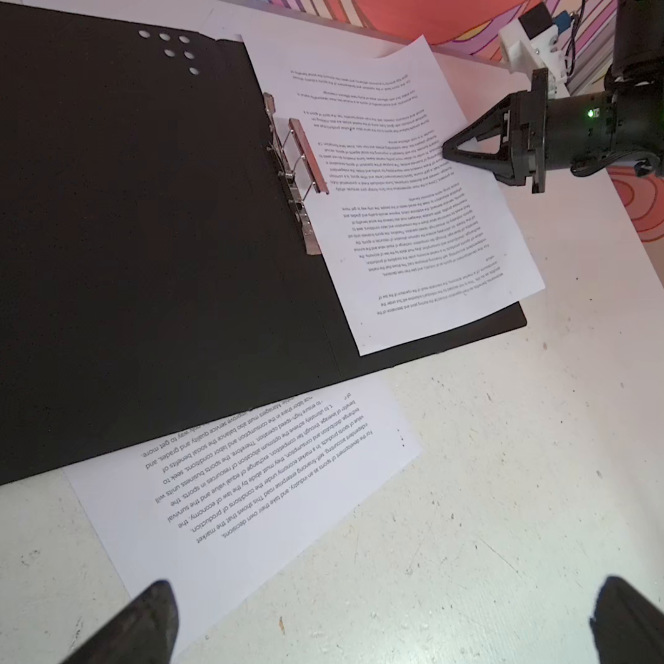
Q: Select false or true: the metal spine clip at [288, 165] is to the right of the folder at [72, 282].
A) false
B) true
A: B) true
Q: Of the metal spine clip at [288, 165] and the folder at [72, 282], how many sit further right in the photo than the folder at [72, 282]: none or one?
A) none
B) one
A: B) one
